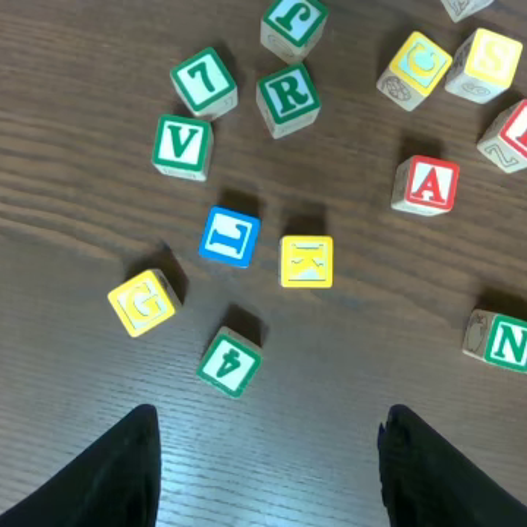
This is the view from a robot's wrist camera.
Which side of the yellow-topped cube at pixel (417, 68) is the inner side, facing the blue cube at pixel (232, 229), in the image, right or left?
Answer:
left
Looking at a transparency of this image from the side where it reads correctly, is the yellow-topped cube at pixel (417, 68) to the right or left?
Answer:
right
If this image were a map with north pointing up, which of the yellow-topped cube at pixel (417, 68) or the yellow cube at pixel (308, 251) would lie further north?
Answer:
the yellow-topped cube
